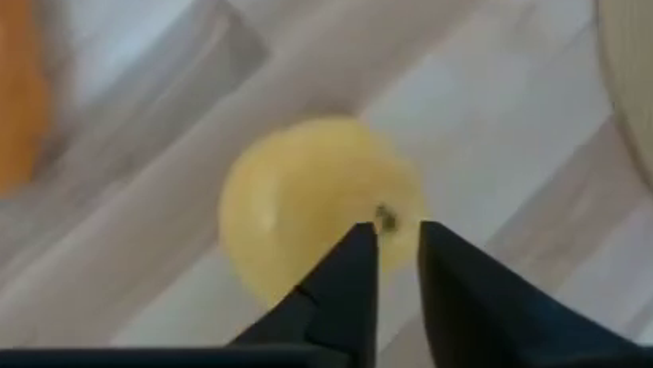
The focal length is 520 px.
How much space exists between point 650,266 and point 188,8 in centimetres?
26.4

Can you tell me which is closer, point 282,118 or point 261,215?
point 261,215

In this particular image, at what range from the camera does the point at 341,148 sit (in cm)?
18.1

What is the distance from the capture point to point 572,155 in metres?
0.254

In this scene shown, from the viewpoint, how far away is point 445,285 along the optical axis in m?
0.085

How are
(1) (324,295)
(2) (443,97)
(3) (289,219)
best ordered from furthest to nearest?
(2) (443,97) > (3) (289,219) > (1) (324,295)

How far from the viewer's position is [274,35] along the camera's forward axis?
8.77 inches

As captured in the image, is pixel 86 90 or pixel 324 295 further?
pixel 86 90

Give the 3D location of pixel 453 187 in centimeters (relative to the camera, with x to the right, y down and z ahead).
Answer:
(6.0, 0.1, 24.4)

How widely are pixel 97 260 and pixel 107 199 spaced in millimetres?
25

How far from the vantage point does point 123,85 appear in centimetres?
21.3

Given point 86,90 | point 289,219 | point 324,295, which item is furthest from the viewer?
point 86,90

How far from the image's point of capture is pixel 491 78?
24.3 centimetres

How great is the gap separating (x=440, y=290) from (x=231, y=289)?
0.511ft

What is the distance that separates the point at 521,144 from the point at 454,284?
0.189 m

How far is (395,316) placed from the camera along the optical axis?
0.243 m

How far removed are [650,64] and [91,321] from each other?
294 mm

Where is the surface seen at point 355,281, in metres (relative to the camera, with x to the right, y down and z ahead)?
(0.004, 0.014, 0.078)

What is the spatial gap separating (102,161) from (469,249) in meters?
0.171

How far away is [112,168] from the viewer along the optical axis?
215 millimetres

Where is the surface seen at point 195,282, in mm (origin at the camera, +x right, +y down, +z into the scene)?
(-56, 42, 225)

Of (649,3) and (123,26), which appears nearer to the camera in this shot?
(123,26)

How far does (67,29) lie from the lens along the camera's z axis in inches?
8.18
